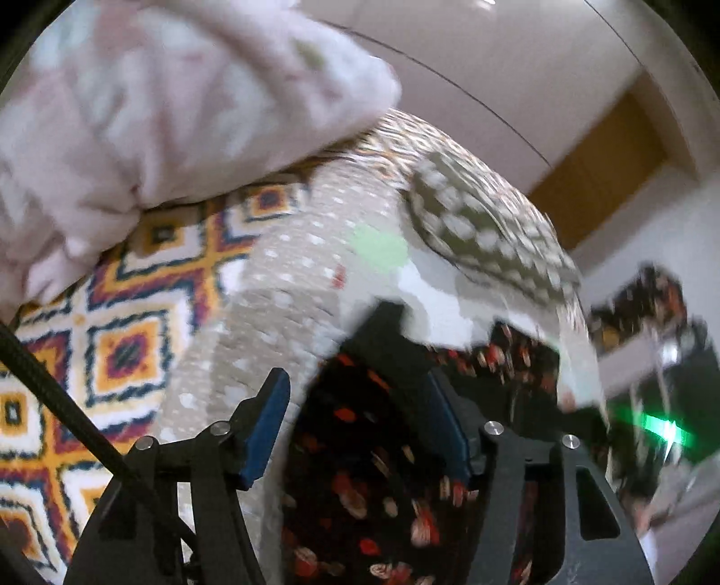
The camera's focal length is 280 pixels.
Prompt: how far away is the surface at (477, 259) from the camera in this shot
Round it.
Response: The surface at (477, 259) sits about 39 cm away.

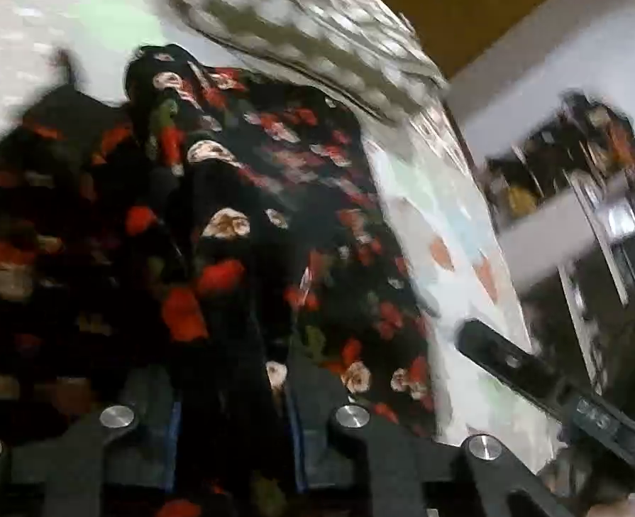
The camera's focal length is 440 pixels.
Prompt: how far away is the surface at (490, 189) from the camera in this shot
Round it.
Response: The surface at (490, 189) sits about 247 cm away.

